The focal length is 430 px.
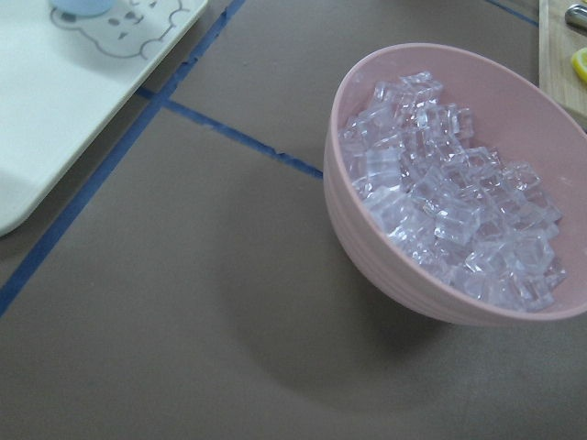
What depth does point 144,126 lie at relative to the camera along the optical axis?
1.069 ft

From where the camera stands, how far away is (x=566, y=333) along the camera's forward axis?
0.335m

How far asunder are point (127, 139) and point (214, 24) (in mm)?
161

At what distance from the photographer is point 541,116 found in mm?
333

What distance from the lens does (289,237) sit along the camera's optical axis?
0.312 m

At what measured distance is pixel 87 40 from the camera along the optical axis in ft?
1.151

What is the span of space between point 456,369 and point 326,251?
12.1cm

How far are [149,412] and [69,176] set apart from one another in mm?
165

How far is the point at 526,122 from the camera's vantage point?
34.2 centimetres

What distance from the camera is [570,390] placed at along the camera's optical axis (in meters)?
0.310

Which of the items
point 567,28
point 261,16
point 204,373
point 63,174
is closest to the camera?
point 204,373

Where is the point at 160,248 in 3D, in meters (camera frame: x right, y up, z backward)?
(-0.088, -0.017, -0.282)

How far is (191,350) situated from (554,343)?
0.272 m

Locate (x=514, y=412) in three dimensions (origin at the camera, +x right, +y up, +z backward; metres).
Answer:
(0.150, -0.130, -0.290)

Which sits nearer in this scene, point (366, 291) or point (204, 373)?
point (204, 373)

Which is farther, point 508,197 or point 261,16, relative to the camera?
point 261,16

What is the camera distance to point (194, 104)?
1.146 feet

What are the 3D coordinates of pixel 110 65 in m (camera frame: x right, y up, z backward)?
(-0.148, 0.127, -0.344)

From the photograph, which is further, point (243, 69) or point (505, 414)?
point (243, 69)

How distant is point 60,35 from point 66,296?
224mm

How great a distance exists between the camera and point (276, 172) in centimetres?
33.8

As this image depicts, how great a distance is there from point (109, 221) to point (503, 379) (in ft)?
0.961

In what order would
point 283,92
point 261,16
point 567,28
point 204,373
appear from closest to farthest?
point 204,373 < point 283,92 < point 261,16 < point 567,28
